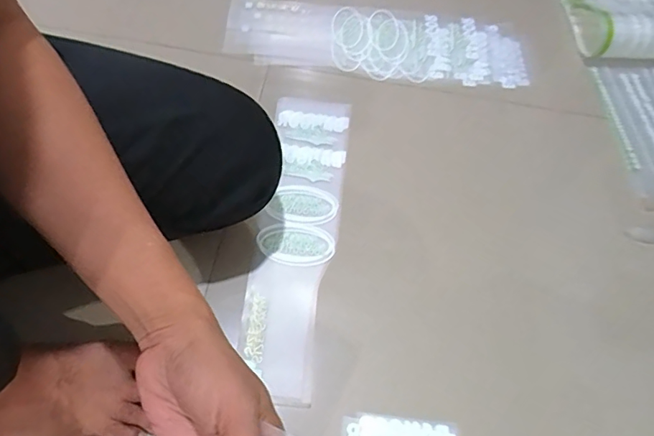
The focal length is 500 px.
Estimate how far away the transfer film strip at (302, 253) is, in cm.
57.2
